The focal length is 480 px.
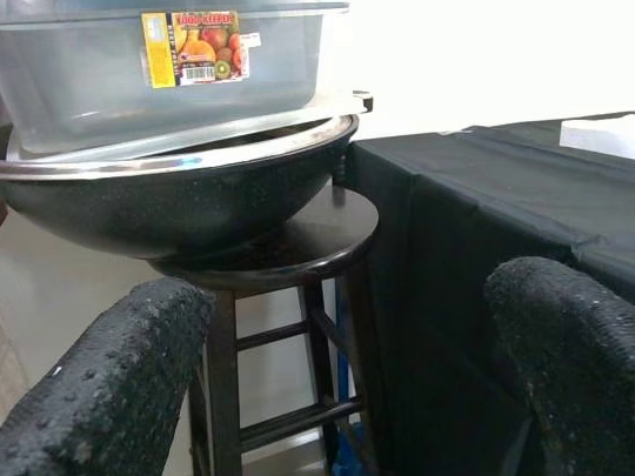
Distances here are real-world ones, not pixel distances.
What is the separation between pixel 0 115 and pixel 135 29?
0.570 feet

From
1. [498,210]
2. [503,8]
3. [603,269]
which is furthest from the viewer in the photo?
[503,8]

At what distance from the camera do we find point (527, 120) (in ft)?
2.964

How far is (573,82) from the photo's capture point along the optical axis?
0.907 meters

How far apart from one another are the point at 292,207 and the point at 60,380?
1.278ft

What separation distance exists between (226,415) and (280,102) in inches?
13.24

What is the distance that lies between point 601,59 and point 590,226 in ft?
2.229

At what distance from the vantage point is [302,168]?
405mm

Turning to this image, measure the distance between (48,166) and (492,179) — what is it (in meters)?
0.448

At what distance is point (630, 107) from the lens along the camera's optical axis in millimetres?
971

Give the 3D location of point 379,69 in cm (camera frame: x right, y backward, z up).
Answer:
(9.7, -76.4, 26.6)

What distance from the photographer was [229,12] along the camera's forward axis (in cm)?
39.6

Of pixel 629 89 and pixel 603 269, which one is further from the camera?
pixel 629 89

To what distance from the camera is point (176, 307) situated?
0.085 metres

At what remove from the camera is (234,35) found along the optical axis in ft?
1.330

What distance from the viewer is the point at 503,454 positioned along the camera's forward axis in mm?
479

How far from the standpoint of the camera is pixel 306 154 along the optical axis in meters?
0.390

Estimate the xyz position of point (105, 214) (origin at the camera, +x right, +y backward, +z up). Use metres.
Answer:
(-0.159, -0.357, 0.017)

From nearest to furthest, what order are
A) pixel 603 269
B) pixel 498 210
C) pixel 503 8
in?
pixel 603 269
pixel 498 210
pixel 503 8

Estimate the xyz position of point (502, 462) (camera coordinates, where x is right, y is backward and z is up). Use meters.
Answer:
(0.190, -0.482, -0.231)

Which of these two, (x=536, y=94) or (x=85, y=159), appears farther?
(x=536, y=94)

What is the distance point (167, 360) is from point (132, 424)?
0.014m

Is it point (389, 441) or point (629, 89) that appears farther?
point (629, 89)
